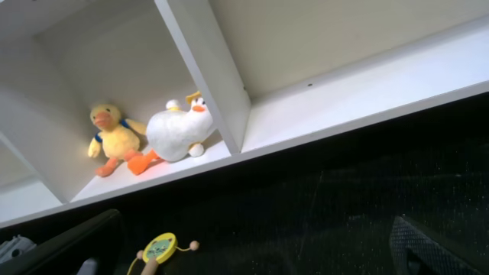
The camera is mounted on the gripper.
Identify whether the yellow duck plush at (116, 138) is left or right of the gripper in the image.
left
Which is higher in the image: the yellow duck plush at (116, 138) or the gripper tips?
the yellow duck plush at (116, 138)
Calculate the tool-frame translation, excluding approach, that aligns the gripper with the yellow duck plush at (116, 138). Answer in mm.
234 mm left; 134 mm down
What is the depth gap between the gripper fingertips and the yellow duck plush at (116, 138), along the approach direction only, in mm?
around 322 mm
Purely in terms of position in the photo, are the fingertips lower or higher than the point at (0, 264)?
higher
